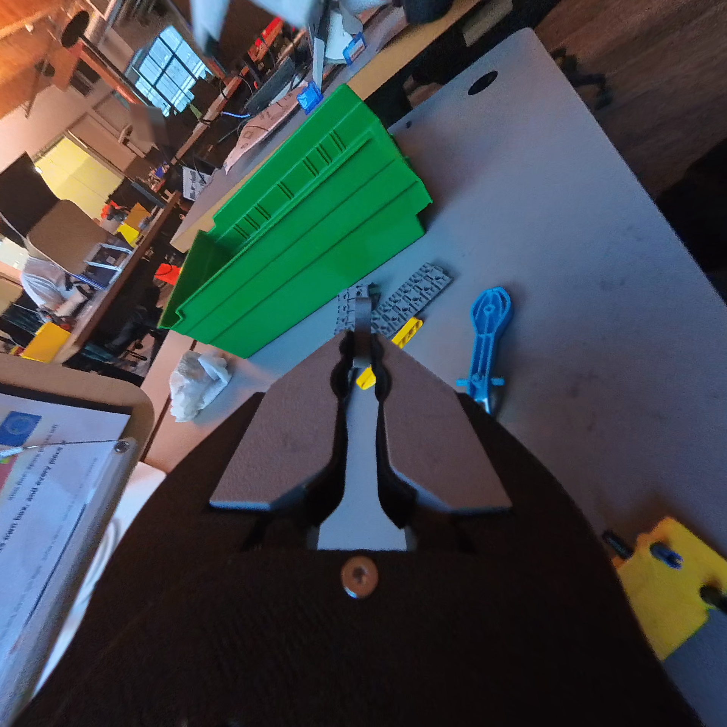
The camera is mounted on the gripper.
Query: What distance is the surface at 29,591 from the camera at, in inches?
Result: 9.4 inches.
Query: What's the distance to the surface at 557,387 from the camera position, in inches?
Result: Somewhere near 6.5 inches.
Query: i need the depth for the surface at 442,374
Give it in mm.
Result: 212 millimetres from the camera.
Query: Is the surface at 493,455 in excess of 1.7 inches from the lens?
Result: Yep.
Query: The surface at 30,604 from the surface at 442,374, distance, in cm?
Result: The distance is about 36.1 centimetres.
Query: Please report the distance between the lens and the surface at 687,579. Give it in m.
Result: The depth is 0.104 metres.
